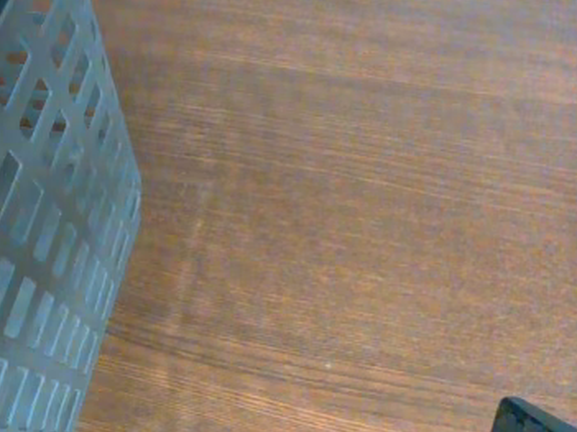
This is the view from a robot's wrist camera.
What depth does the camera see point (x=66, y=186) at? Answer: about 26.4 centimeters
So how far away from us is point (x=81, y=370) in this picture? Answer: about 34.2 centimeters
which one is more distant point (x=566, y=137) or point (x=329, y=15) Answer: point (x=329, y=15)
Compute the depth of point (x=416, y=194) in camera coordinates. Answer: about 43.2 centimeters
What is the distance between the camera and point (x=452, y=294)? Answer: about 39.5 centimeters
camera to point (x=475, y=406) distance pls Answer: about 36.0 centimeters
